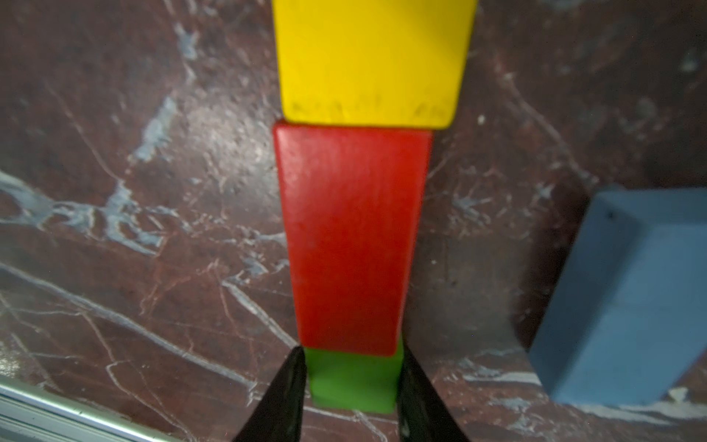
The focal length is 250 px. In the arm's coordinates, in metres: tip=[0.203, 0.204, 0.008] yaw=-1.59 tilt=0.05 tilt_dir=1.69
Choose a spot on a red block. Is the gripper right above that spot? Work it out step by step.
Red block: at (349, 237)
Spot straight below the gripper: (349, 358)
Gap right in the picture: about 0.001 m
Gap up in the picture: about 0.061 m
Picture right, in the arm's axes = (cos(yaw), sin(yaw)) = (cos(-1.59), sin(-1.59)) = (-0.019, -1.000)
Picture up, in the arm's axes = (-sin(yaw), cos(yaw)) = (1.000, -0.019)
Move = gap right * picture right + gap up * picture up = 0.001 * (-0.019, -1.000) + 0.061 * (1.000, -0.019) = (0.061, -0.002) m
New position = tip + move = (0.203, 0.204) + (0.061, -0.002) = (0.264, 0.202) m
Length of the move = sqrt(0.061^2 + (-0.002)^2) = 0.061 m
Lined up (within 0.02 m)? 0.061 >= 0.02, so no
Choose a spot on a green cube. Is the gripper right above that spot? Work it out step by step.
Green cube: at (354, 383)
Spot straight below the gripper: (349, 358)
Gap right in the picture: about 0.002 m
Gap up in the picture: about 0.004 m
Picture right, in the arm's axes = (cos(yaw), sin(yaw)) = (cos(-1.59), sin(-1.59)) = (-0.019, -1.000)
Picture up, in the arm's axes = (-sin(yaw), cos(yaw)) = (1.000, -0.019)
Move = gap right * picture right + gap up * picture up = 0.002 * (-0.019, -1.000) + 0.004 * (1.000, -0.019) = (0.004, -0.002) m
New position = tip + move = (0.203, 0.204) + (0.004, -0.002) = (0.207, 0.202) m
Length of the move = sqrt(0.004^2 + (-0.002)^2) = 0.004 m
Lined up (within 0.02 m)? 0.004 < 0.02, so yes
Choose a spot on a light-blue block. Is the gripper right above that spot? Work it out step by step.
Light-blue block: at (627, 298)
Spot straight below the gripper: (349, 358)
Gap right in the picture: about 0.064 m
Gap up in the picture: about 0.047 m
Picture right, in the arm's axes = (cos(yaw), sin(yaw)) = (cos(-1.59), sin(-1.59)) = (-0.019, -1.000)
Picture up, in the arm's axes = (-sin(yaw), cos(yaw)) = (1.000, -0.019)
Move = gap right * picture right + gap up * picture up = 0.064 * (-0.019, -1.000) + 0.047 * (1.000, -0.019) = (0.046, -0.065) m
New position = tip + move = (0.203, 0.204) + (0.046, -0.065) = (0.249, 0.139) m
Length of the move = sqrt(0.046^2 + (-0.065)^2) = 0.080 m
Lined up (within 0.02 m)? 0.080 >= 0.02, so no
